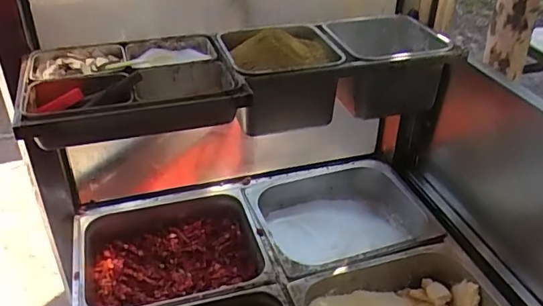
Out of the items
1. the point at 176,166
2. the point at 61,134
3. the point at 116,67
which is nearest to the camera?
the point at 61,134

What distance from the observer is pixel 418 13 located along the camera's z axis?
95.5 centimetres

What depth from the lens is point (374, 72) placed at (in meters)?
0.799

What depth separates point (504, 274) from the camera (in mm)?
1023

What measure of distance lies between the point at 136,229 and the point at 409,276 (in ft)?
1.628

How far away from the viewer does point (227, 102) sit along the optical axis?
670 mm

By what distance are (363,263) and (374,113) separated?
26.0 centimetres

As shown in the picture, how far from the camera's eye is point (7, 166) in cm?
228.0

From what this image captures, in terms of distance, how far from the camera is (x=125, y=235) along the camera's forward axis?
0.913m

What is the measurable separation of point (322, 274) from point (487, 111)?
19.63 inches

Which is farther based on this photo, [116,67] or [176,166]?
[176,166]

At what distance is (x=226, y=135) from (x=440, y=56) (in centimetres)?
58.4

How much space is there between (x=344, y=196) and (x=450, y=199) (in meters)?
0.216

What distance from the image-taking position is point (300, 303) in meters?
0.786

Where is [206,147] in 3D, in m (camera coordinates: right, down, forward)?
(-0.163, -0.014, 1.256)

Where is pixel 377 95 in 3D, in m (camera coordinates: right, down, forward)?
(0.179, -0.097, 0.853)

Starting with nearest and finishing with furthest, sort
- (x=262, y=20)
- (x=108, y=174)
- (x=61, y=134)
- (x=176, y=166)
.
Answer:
1. (x=61, y=134)
2. (x=108, y=174)
3. (x=262, y=20)
4. (x=176, y=166)

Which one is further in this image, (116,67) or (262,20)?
(262,20)

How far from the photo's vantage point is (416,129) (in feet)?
3.352

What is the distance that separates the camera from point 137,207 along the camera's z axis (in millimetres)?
945

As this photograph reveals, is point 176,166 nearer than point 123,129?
No

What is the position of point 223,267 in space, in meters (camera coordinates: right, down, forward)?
(-0.089, 0.212, 0.933)

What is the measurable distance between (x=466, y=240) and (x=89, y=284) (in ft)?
2.386
